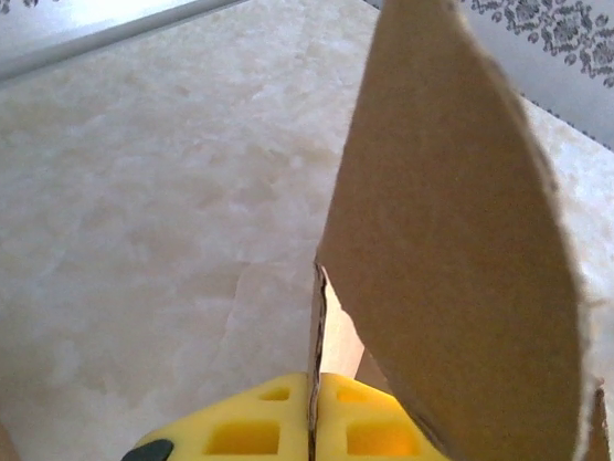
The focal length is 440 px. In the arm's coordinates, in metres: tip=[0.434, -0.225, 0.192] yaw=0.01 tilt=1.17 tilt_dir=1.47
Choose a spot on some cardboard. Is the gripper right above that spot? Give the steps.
Cardboard: at (445, 259)
Where the gripper would land: (313, 396)
Gap right in the picture ≈ 0.000 m
Gap up in the picture ≈ -0.003 m
Picture right, in the arm's axes = (cos(yaw), sin(yaw)) = (cos(0.01), sin(0.01)) = (1.000, 0.010)
Picture up, in the arm's axes = (-sin(yaw), cos(yaw)) = (-0.010, 1.000)
Move = gap right · picture right + gap up · picture up = 0.000 · (1.000, 0.010) + (-0.003) · (-0.010, 1.000) = (0.000, -0.003) m
Goal = tip + move = (0.434, -0.225) + (0.000, -0.003) = (0.434, -0.228) m
Distance to move = √(0.000² + (-0.003)²) = 0.003 m
Lined up (within 0.02 m)? 0.003 < 0.02, so yes
